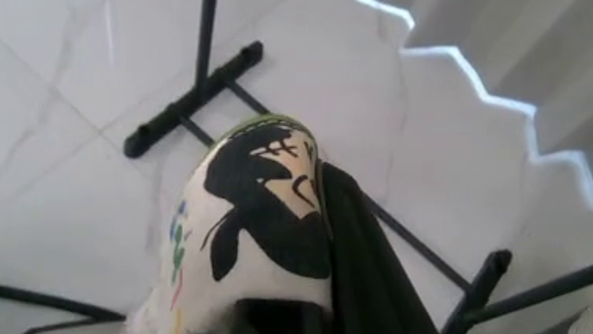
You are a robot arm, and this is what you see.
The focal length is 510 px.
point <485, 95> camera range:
135 cm
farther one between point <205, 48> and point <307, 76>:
Point <307, 76>
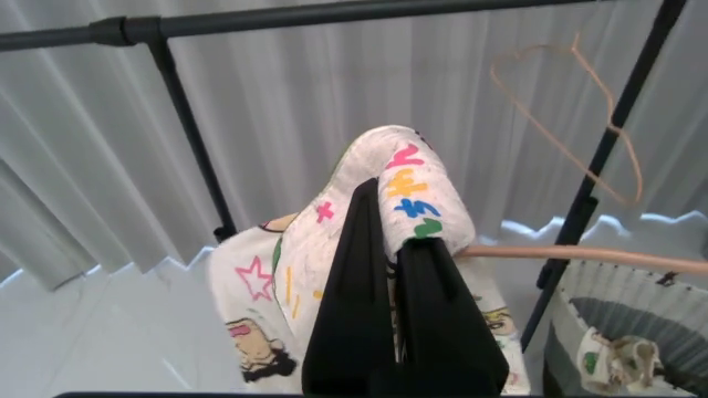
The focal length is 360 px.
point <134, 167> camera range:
130 cm
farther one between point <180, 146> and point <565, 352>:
Point <180, 146>
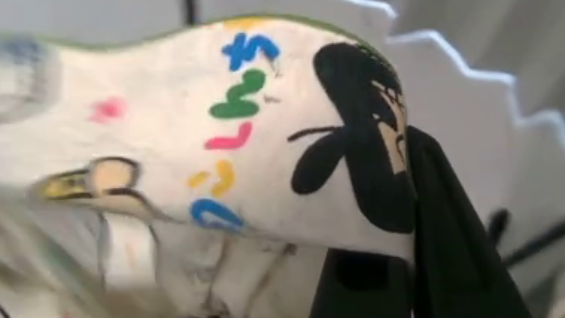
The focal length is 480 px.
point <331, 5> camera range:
136 cm
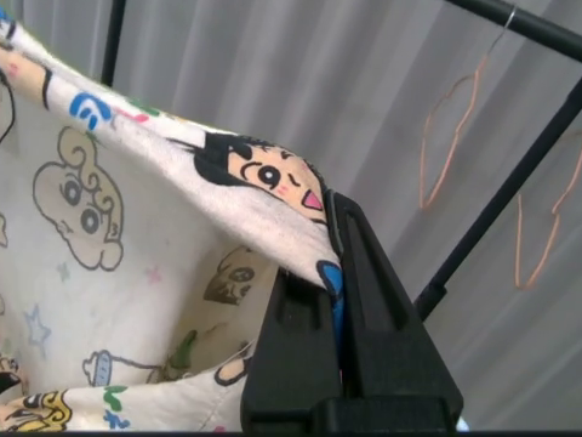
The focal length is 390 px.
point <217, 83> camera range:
130 cm
